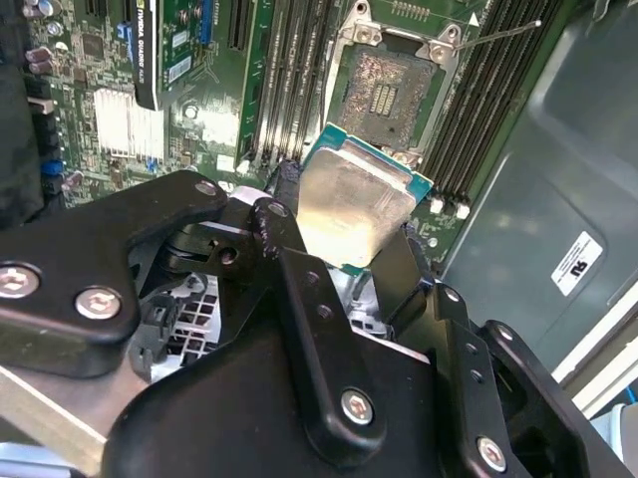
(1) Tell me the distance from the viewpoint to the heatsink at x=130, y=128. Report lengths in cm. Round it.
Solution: Approximately 26 cm.
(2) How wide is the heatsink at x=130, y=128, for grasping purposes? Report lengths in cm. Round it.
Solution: My estimate is 4 cm.
